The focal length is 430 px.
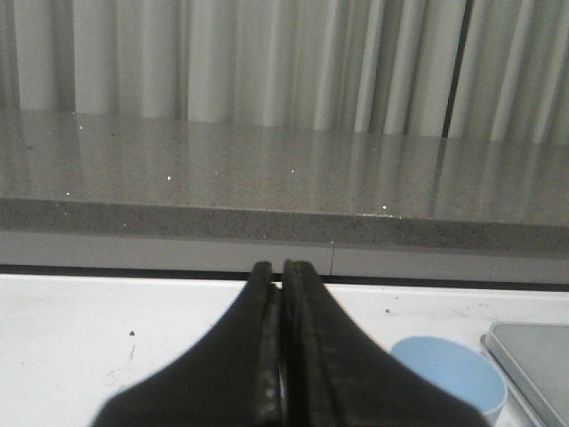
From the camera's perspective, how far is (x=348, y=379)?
66 mm

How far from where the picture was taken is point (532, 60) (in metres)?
1.025

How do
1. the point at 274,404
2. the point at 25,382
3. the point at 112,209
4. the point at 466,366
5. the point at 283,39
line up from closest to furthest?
the point at 274,404 → the point at 466,366 → the point at 25,382 → the point at 112,209 → the point at 283,39

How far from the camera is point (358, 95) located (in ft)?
3.432

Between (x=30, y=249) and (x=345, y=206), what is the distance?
1.276ft

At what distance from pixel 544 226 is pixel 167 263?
47.5cm

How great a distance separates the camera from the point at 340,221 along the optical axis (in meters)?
0.536

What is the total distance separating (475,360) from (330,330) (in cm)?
28.3

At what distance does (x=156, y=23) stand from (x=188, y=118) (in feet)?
0.751

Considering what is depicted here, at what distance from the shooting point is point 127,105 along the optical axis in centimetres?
107.6

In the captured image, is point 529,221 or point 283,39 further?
point 283,39

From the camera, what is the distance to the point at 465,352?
32.2cm

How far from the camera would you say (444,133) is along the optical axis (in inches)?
42.84

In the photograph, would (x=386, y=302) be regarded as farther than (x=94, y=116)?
No

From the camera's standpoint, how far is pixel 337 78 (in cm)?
103.2

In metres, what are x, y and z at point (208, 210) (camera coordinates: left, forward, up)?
(0.092, 0.523, -0.020)

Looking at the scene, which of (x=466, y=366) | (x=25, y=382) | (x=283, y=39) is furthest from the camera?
(x=283, y=39)

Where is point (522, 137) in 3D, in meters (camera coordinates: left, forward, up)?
(-0.589, 1.092, 0.140)

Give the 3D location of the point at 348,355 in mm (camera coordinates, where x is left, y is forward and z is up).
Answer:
(-11, 74, -27)

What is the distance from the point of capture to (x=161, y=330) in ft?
1.460

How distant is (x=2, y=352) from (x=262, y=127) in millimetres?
783

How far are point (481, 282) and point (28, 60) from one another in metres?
1.054
